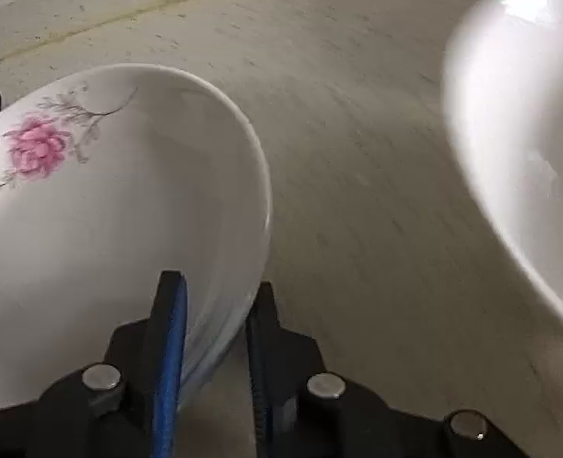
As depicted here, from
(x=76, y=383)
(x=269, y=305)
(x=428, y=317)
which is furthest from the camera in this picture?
(x=428, y=317)

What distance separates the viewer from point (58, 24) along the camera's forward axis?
0.234m

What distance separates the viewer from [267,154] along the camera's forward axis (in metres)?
0.177

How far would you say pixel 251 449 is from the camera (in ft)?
0.412

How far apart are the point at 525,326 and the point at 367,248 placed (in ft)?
0.189

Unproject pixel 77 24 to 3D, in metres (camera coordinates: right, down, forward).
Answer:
(-0.115, -0.116, 0.234)

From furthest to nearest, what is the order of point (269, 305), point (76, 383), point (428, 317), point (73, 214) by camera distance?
1. point (73, 214)
2. point (428, 317)
3. point (269, 305)
4. point (76, 383)

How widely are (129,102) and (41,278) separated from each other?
72 millimetres

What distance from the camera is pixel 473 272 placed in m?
0.140

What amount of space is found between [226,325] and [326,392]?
0.039m

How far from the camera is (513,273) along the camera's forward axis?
13.7 cm

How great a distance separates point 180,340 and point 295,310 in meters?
0.054

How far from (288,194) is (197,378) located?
0.079m

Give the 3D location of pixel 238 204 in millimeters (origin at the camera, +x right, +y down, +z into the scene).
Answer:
(-12, -7, 137)

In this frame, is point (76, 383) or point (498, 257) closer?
point (76, 383)

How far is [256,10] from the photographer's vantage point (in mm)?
221

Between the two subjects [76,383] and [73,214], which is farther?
[73,214]

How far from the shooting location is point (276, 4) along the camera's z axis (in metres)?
0.221

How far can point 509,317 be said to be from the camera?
13.1cm

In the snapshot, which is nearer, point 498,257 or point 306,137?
point 498,257

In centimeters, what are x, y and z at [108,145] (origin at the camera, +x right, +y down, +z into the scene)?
(-6.4, -3.1, 16.5)

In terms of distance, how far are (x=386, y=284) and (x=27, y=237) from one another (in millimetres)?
130

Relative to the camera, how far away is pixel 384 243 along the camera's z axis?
151 mm
